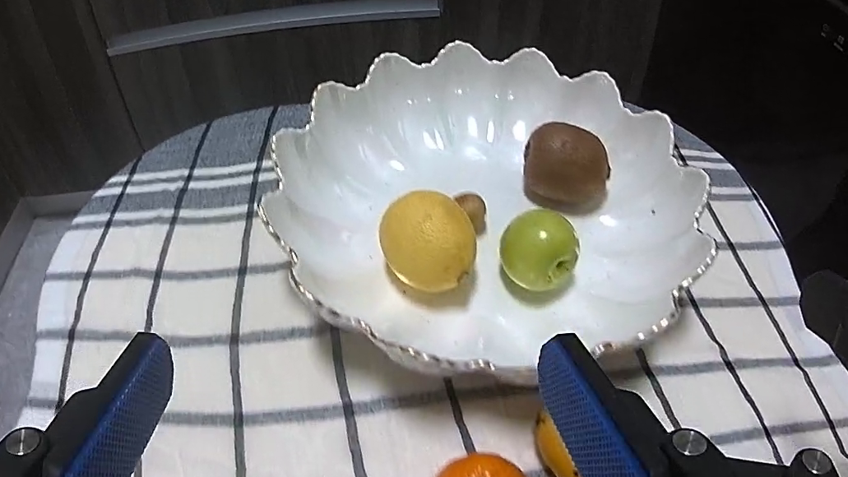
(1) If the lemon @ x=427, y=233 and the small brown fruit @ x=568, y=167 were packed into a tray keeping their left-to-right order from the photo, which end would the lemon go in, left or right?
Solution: left
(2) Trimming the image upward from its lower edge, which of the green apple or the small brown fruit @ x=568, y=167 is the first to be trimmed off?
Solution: the green apple
